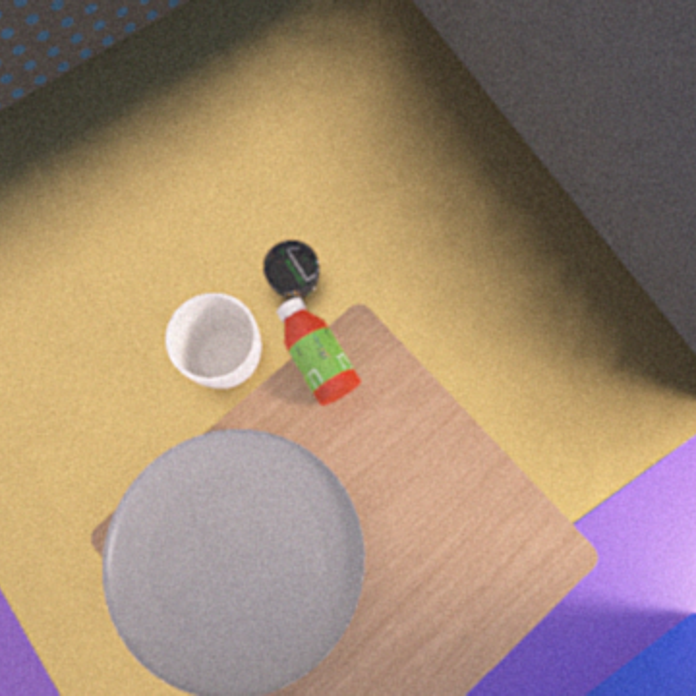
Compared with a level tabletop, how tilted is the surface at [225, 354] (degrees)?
0 degrees.
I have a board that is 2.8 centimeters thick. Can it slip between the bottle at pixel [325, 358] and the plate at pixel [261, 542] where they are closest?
Yes.
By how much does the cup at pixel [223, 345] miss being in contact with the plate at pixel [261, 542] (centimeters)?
4.5 centimeters.
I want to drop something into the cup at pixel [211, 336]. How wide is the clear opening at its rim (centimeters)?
8.7 centimeters.
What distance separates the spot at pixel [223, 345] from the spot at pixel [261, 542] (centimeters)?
22.2 centimeters.
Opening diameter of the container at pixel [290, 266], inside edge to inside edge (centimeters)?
6.1 centimeters.
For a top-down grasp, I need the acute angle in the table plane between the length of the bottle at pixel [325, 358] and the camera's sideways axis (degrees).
60 degrees.
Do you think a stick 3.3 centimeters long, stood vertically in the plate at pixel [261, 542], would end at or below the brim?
No.
